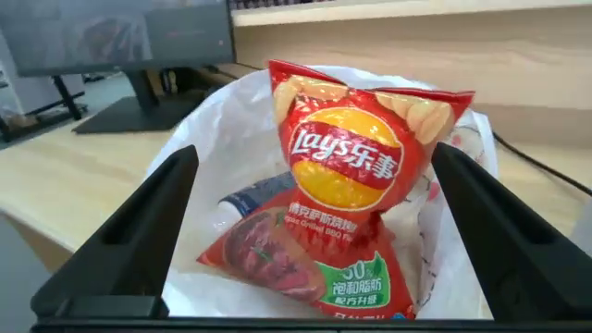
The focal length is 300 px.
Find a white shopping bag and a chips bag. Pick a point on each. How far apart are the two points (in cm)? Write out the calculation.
White shopping bag: at (228, 129), depth ≈ 25.8 cm
Chips bag: at (307, 248), depth ≈ 17.1 cm
Gap across the image ≈ 10.1 cm
Depth gap = 25.8 − 17.1 = 8.7 cm
Total distance = √(gap across the image² + depth gap²) = √(10.1² + 8.7²) = 13.3 cm
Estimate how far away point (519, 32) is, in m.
0.425
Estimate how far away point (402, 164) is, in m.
0.193
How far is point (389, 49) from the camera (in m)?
0.512
